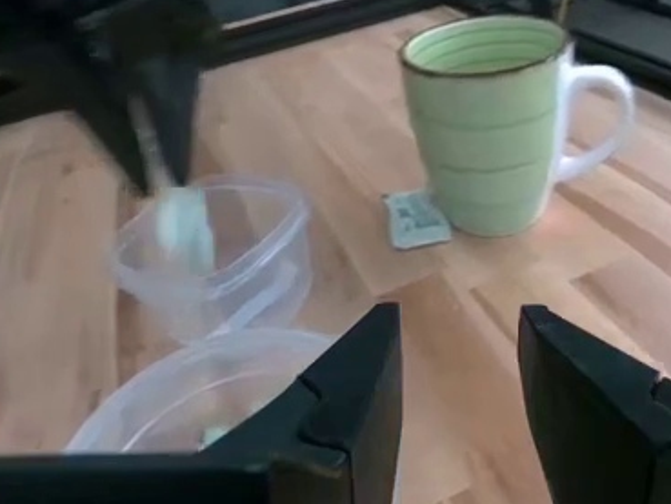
Say how far the tool tip is from the packet @ (184, 228).
A) 59.0cm
B) 36.7cm
C) 22.9cm
D) 14.2cm
C)
